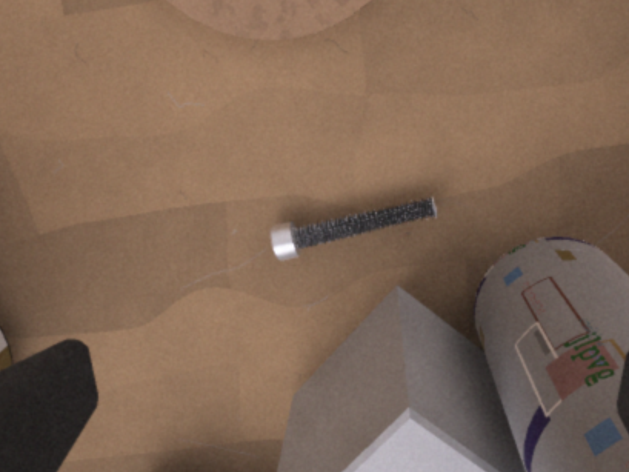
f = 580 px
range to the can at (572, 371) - 5 inches
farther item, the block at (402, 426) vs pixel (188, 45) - Pixel (188, 45)
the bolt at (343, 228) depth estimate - 7 inches
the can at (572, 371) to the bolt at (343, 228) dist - 3 inches
